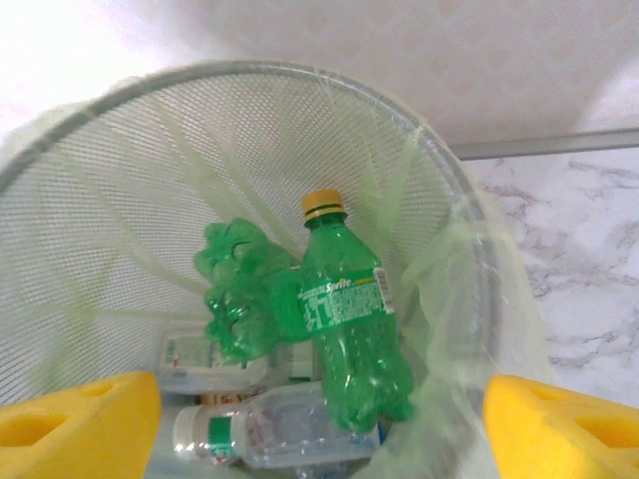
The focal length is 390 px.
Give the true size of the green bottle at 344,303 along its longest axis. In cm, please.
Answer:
15 cm.
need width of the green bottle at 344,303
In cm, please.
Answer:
6 cm.
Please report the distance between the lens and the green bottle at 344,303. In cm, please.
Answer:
25 cm.
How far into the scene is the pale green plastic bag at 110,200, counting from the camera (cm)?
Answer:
26 cm.
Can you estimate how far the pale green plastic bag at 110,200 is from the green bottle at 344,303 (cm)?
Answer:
17 cm.
